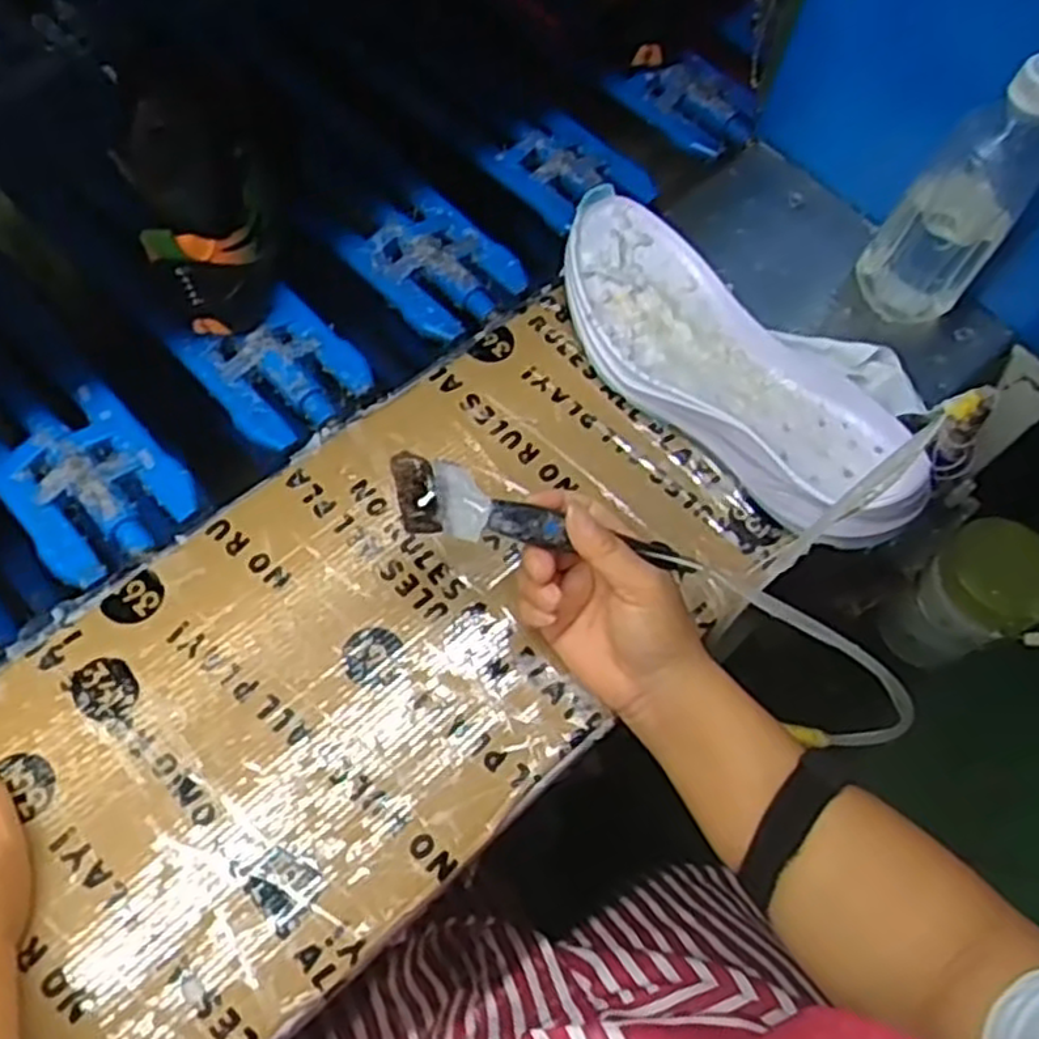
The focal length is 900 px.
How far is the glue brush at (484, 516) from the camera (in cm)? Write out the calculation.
Opposite edges: (393, 483), (697, 571)
Actual span across the line of sight ≈ 15.9 cm
Span in the image = √((697 - 393)² + (571 - 483)²) = 316 px
Depth = focal length · actual span / span in the image = 900 · 15.9 / 316 = 45.3 cm
